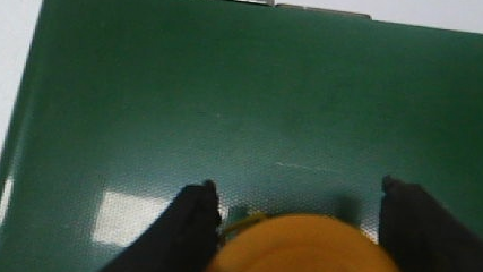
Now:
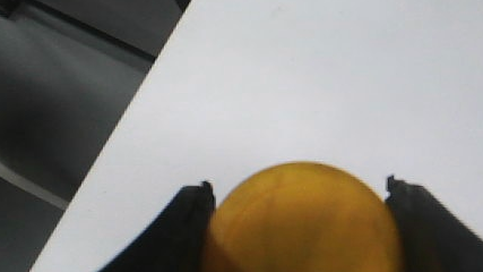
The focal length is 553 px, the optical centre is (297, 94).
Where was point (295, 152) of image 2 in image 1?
out of view
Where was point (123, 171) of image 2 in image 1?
out of view
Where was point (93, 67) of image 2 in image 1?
out of view
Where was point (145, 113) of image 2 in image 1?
out of view
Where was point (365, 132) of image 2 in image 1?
out of view
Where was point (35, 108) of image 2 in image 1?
out of view
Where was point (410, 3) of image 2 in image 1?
out of view
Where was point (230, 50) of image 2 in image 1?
out of view
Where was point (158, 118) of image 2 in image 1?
out of view
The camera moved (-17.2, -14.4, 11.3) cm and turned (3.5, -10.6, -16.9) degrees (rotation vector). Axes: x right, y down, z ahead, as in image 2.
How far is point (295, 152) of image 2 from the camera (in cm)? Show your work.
Same point in image 1: out of view, so can't triangulate
Depth ≈ 19.6 cm
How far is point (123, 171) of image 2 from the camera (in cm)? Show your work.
Same point in image 1: out of view, so can't triangulate
Depth ≈ 19.8 cm
